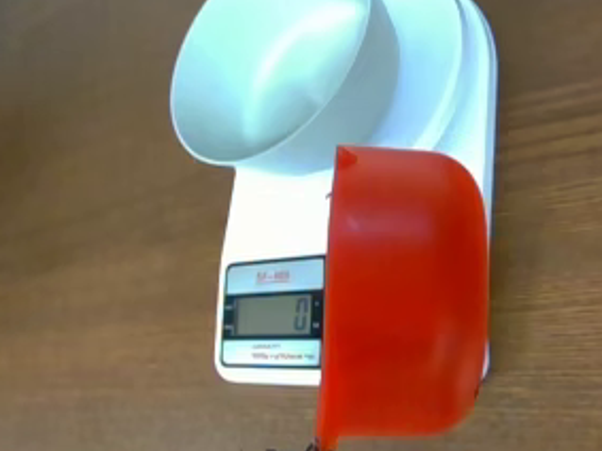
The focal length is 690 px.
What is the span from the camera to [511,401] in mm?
282

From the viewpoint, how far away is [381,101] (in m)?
0.316

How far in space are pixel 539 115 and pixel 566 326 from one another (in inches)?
3.98

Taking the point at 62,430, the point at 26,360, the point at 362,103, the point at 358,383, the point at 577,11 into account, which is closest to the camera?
the point at 358,383

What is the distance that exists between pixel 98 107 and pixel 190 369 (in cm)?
26.4

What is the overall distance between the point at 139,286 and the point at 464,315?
15.33 inches

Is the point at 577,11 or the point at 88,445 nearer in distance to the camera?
the point at 577,11

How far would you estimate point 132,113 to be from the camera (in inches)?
21.08

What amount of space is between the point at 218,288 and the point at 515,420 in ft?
0.650

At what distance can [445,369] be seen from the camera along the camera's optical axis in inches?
3.76

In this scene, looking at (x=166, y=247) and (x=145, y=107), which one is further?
(x=145, y=107)

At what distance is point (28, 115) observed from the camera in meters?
0.647

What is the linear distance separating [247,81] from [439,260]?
11.84 inches

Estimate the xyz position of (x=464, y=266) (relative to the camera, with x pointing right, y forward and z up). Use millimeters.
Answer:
(23, 97, -6)

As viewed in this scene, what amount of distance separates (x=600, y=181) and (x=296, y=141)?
0.131 meters

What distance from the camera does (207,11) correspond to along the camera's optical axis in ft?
1.183

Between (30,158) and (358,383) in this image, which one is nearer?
(358,383)

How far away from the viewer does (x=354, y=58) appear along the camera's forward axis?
0.285m

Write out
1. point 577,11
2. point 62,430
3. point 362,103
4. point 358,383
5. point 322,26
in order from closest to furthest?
point 358,383 < point 362,103 < point 577,11 < point 322,26 < point 62,430

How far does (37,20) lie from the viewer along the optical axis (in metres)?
0.704

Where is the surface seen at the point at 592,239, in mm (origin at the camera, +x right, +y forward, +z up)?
(122, 283, -6)

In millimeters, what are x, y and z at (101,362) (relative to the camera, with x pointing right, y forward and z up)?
(-131, 460, -91)

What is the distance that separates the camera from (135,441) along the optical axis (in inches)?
16.32
